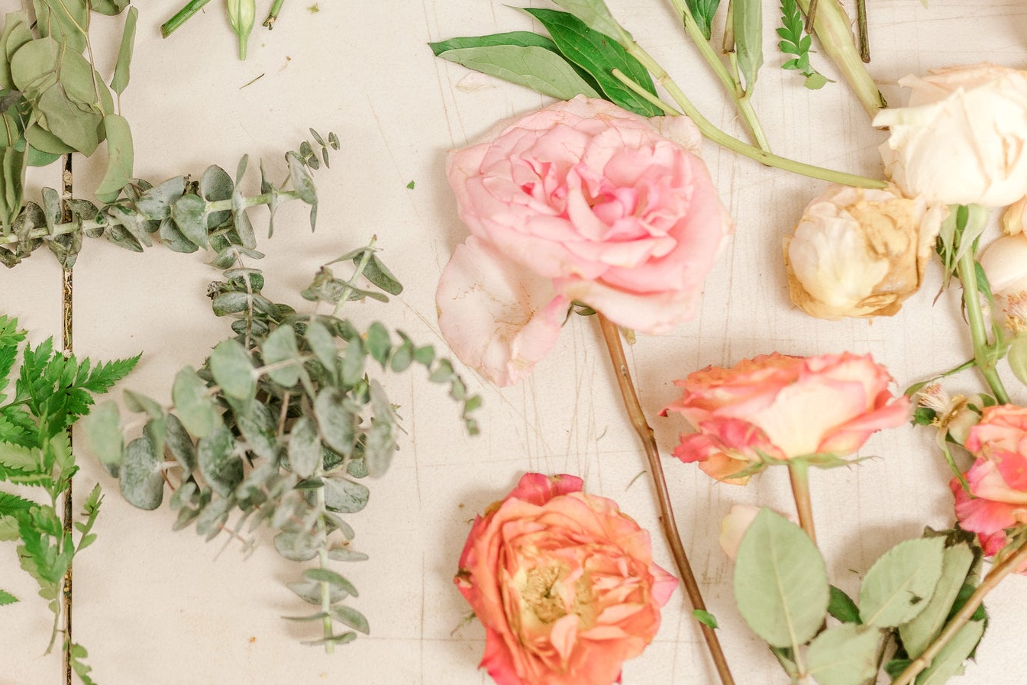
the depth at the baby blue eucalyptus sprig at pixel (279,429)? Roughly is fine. about 50 cm
